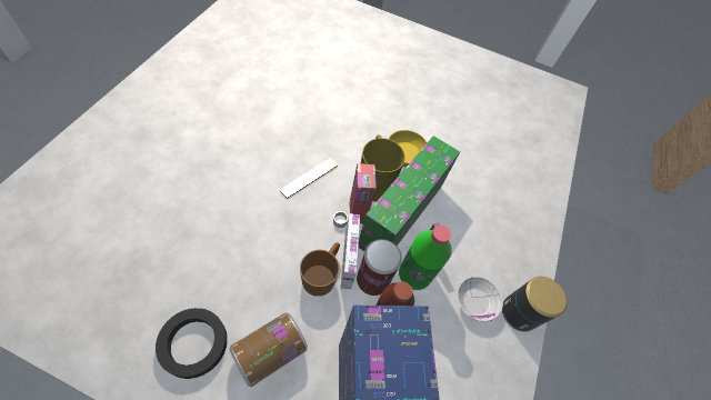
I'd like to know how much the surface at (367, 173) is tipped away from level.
roughly 0 deg
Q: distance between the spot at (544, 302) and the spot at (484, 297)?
roughly 12.6 centimetres
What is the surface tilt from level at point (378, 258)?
roughly 0 deg
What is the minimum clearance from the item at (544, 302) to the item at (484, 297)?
roughly 0.8 centimetres
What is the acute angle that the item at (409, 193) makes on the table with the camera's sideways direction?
roughly 54 deg
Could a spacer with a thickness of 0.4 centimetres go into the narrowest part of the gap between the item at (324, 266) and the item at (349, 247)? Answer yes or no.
yes
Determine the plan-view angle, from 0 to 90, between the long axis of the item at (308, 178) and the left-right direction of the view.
roughly 42 deg
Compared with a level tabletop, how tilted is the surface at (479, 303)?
roughly 0 deg
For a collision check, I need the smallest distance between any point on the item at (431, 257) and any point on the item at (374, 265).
roughly 2.2 centimetres
